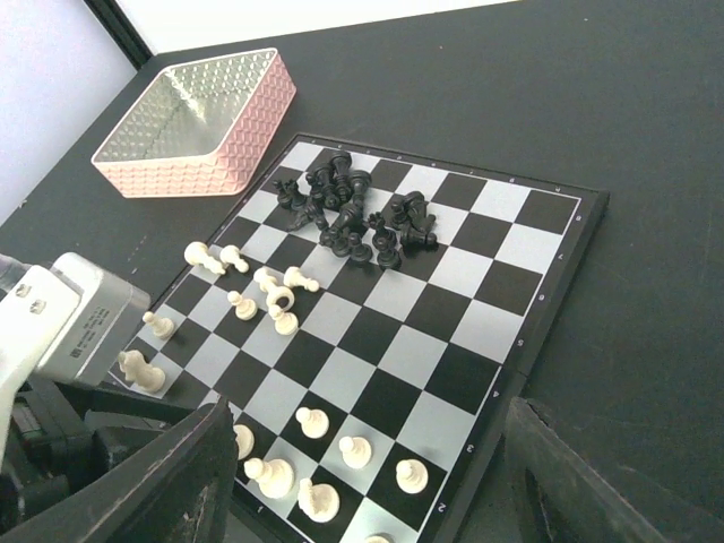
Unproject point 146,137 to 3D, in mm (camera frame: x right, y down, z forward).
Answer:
(-251, -161, 523)

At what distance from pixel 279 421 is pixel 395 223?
0.500 feet

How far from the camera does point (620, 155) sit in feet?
1.034

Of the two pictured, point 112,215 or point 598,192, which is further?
point 112,215

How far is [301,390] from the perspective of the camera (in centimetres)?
27.1

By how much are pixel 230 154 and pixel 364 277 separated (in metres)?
0.196

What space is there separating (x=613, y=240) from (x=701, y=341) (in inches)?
3.02

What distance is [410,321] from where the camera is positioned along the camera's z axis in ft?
0.903

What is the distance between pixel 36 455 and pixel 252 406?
0.132 m

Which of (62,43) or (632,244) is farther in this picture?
(62,43)

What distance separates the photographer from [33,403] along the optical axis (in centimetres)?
17.5

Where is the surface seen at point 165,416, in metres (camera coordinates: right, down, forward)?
(-0.104, 0.079, 0.240)

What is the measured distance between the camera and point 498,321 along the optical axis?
0.258m

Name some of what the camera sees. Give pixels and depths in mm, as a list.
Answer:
- board [475, 328]: 259 mm

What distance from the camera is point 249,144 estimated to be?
1.419 ft

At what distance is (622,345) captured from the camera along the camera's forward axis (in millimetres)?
243

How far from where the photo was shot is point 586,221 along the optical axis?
0.911 feet

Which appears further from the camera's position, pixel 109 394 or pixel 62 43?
pixel 62 43
